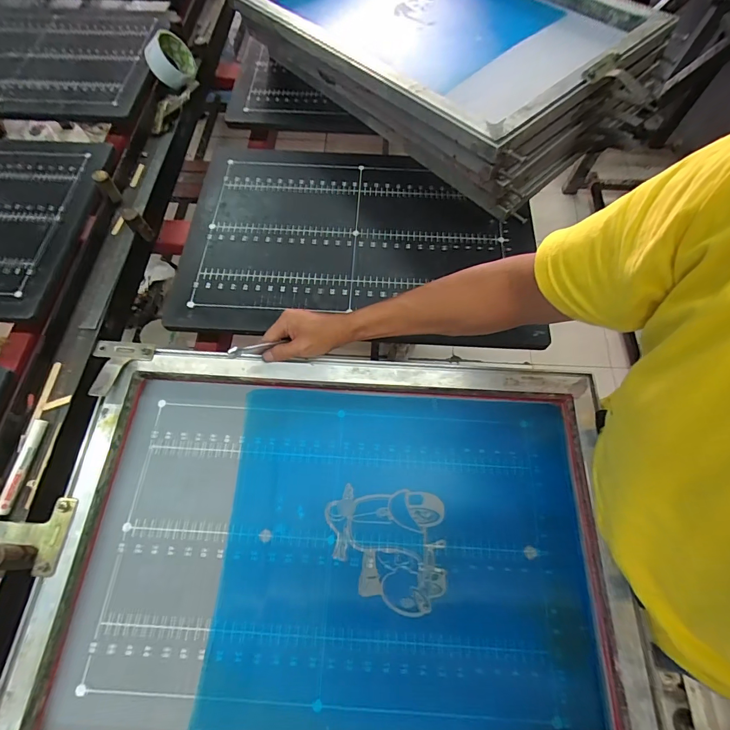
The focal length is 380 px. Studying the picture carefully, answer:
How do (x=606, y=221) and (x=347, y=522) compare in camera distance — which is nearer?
(x=606, y=221)

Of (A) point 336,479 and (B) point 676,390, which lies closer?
(B) point 676,390

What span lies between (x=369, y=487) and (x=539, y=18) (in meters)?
0.863

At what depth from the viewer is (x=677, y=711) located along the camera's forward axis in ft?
3.639

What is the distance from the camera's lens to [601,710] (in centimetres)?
40.2

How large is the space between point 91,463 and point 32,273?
37.4 centimetres

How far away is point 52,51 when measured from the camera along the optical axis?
0.926 metres

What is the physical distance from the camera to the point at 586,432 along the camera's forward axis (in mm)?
507

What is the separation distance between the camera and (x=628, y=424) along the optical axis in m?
0.305

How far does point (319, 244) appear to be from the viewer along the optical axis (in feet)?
2.192

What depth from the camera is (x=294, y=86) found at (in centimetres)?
86.0

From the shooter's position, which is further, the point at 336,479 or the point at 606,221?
the point at 336,479

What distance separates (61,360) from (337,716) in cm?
58.7

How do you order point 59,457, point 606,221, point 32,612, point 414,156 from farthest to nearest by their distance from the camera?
point 414,156
point 59,457
point 32,612
point 606,221

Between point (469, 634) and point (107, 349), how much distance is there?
59.4 centimetres

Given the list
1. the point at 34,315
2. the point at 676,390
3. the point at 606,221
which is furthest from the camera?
the point at 34,315

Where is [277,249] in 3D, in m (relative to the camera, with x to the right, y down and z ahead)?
(-0.152, -0.202, 0.667)

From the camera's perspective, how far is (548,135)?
0.599 m

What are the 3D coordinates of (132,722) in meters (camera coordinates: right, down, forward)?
(-0.242, 0.371, 0.399)

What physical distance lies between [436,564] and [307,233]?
0.547 m

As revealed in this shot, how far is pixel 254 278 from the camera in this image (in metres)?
0.632

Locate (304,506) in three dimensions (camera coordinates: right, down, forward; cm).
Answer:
(-7.6, 18.0, 48.6)

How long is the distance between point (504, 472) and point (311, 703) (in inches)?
13.27
